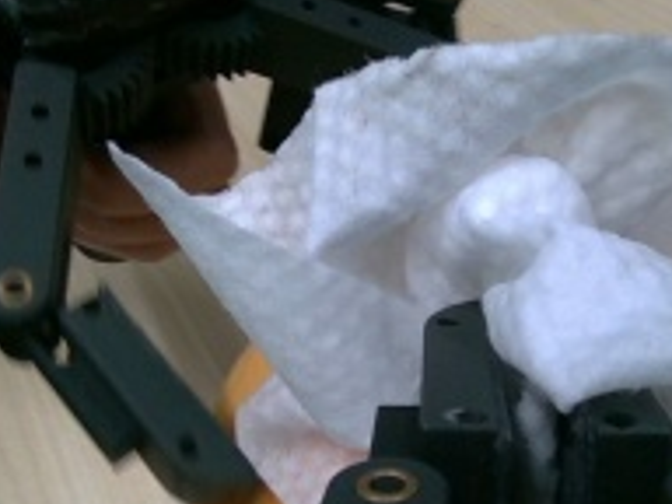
Operator: hey which is further back, the surface at (8, 484) or the surface at (145, 253)
Tell me briefly.
Robot: That would be the surface at (8, 484).
Operator: between the surface at (113, 232) and the surface at (544, 386) which is further from camera
Tell me briefly.
Robot: The farther one is the surface at (113, 232).
Operator: Does the surface at (498, 337) fall at a range of less than 0.04 metres from the camera?
Robot: no
Operator: is the surface at (348, 484) behind the surface at (260, 110) depth-wise
Robot: no
